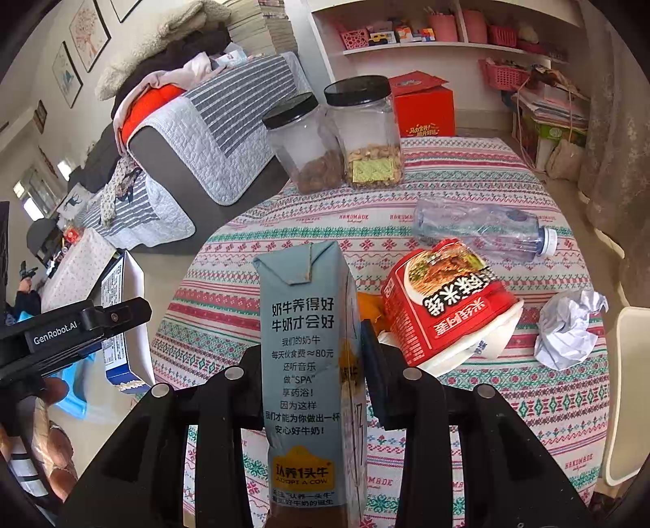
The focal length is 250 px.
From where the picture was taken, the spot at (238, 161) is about 59.7 cm away.
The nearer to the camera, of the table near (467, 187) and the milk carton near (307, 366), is the milk carton.
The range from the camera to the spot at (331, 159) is 37.6 cm.
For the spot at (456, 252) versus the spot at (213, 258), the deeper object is the spot at (213, 258).
